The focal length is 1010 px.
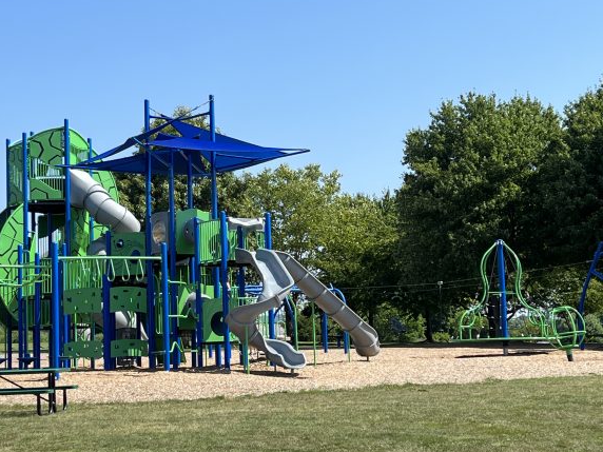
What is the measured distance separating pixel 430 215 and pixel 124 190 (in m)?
15.4

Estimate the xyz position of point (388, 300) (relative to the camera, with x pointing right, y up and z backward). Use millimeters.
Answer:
(4684, -4034, -54514)

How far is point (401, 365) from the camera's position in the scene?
82.1 ft

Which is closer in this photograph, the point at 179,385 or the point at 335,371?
the point at 179,385

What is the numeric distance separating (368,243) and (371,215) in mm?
6225

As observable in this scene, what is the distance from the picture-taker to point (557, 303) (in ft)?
177

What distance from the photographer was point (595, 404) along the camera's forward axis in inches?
561

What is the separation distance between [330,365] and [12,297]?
38.2 feet

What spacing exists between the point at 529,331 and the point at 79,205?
1192 inches

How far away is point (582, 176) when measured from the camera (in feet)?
128

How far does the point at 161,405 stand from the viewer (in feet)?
53.0

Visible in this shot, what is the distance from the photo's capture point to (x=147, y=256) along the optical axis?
24.9 metres

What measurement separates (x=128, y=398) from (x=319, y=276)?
133ft

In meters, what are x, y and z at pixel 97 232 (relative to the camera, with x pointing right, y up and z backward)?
(-7.28, -0.23, -35.82)

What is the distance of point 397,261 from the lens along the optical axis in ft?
159

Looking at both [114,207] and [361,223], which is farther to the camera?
[361,223]

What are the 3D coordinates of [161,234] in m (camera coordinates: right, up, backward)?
(-3.73, -0.23, -26.80)

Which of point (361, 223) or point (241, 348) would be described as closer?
point (241, 348)

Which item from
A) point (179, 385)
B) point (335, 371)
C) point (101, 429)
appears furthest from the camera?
point (335, 371)

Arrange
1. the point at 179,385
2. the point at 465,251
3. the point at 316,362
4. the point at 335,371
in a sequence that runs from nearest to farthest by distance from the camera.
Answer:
the point at 179,385, the point at 335,371, the point at 316,362, the point at 465,251

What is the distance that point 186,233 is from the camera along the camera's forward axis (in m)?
25.9

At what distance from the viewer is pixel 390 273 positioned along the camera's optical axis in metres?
55.0

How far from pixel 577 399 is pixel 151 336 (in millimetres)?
13001
